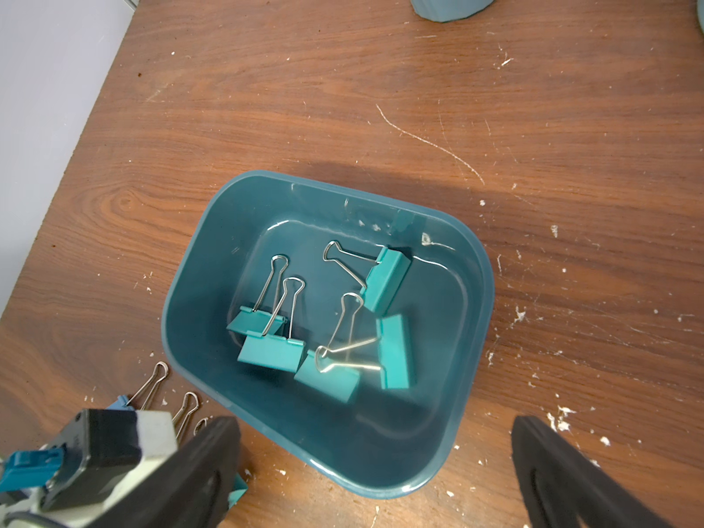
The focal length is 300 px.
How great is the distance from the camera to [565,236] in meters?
0.223

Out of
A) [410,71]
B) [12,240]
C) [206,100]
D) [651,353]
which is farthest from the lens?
[12,240]

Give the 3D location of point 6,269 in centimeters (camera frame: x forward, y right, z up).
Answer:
(49.1, -56.5, -0.9)

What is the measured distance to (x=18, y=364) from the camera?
419 mm

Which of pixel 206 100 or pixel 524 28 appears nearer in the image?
pixel 524 28

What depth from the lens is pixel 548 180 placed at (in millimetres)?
238

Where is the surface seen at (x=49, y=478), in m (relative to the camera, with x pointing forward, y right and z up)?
(0.138, -0.140, -0.092)

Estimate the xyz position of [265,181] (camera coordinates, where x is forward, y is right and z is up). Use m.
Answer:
(0.252, -0.073, 0.065)

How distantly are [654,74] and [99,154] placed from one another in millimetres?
708

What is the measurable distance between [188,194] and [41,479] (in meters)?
0.316

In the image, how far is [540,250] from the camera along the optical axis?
0.226m

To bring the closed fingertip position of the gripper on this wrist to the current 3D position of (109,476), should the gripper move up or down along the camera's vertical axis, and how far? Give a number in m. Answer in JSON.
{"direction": "down", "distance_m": 0.045}

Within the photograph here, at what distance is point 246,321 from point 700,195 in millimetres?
367

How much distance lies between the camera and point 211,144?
0.400 metres

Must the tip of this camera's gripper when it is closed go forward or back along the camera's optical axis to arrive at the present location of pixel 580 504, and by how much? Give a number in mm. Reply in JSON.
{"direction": "back", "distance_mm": 30}

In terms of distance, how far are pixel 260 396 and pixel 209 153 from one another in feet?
0.998

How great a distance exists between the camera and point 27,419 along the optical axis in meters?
0.381

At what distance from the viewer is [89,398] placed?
0.353 m

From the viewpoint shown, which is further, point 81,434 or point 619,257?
point 619,257

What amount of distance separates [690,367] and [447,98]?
0.870 ft

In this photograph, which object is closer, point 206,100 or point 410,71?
point 410,71

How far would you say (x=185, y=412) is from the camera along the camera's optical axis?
30.0 cm

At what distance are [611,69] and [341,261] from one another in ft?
0.895

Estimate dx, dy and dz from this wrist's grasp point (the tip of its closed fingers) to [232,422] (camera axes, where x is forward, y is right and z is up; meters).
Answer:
(-0.005, -0.042, 0.007)

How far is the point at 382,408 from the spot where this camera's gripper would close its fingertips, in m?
0.150

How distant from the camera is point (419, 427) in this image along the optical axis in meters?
0.218

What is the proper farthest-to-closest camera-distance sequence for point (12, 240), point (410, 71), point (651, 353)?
point (12, 240) → point (410, 71) → point (651, 353)
